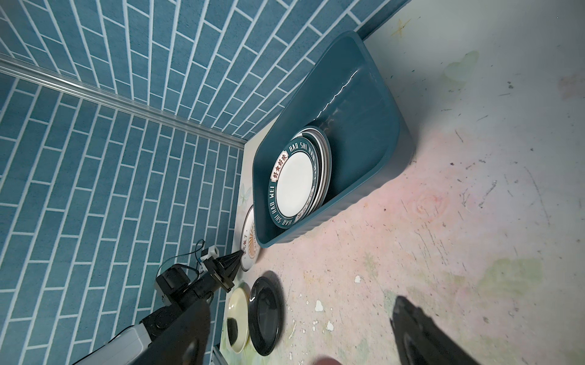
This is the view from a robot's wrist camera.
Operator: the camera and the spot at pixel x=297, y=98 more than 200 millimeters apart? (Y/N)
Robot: Y
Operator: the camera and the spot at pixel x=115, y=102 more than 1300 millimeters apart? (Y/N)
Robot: N
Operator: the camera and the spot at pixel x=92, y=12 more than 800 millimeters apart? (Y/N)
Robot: N
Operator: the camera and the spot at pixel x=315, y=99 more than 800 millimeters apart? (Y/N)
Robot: N
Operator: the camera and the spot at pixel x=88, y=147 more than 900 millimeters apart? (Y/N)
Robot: N
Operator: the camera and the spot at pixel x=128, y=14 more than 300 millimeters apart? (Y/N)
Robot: Y
